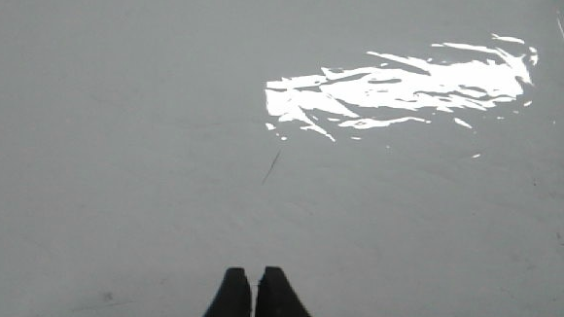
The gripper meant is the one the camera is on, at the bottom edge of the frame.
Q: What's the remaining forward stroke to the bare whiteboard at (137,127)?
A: Still 12cm.
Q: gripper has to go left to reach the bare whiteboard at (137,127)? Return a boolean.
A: true
